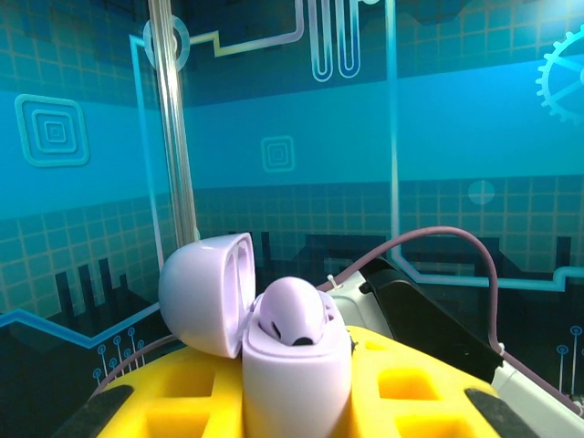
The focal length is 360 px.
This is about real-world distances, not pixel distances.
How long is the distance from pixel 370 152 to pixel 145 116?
0.496 m

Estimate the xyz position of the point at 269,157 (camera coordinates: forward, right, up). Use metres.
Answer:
(0.781, -0.049, 0.134)

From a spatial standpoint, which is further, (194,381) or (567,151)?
(567,151)

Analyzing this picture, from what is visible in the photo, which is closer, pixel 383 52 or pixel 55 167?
pixel 55 167

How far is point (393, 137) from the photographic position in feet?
2.222

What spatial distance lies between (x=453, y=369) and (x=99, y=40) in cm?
81.4

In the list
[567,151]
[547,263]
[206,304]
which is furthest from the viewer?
[547,263]

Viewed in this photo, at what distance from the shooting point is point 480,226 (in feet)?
2.128

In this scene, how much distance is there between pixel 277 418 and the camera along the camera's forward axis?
59mm

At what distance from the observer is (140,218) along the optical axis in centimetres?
77.0

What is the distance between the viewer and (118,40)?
71.4 cm

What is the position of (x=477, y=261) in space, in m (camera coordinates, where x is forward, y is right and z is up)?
(0.661, 0.348, -0.080)

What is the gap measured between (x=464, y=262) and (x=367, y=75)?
400 millimetres

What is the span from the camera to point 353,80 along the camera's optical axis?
0.685 meters

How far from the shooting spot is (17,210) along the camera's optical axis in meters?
0.545

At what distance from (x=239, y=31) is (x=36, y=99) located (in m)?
0.407

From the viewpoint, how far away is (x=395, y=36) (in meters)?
0.643

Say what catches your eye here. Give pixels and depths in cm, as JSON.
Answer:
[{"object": "lavender charging case", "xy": [297, 365], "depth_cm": 5.8}]
